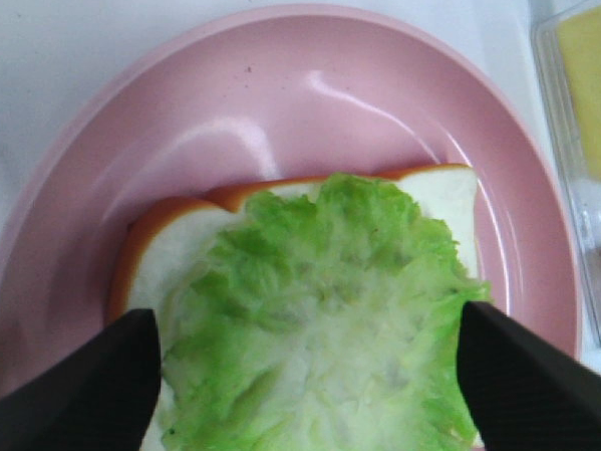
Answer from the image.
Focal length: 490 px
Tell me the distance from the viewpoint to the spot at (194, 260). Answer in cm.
14.2
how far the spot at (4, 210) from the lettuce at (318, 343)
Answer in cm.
9.9
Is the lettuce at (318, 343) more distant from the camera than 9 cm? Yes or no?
Yes
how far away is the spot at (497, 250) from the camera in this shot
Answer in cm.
21.6
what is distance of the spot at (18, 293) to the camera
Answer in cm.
12.4
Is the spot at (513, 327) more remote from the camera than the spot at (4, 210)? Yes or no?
No
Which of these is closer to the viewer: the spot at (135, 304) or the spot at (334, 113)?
spot at (135, 304)
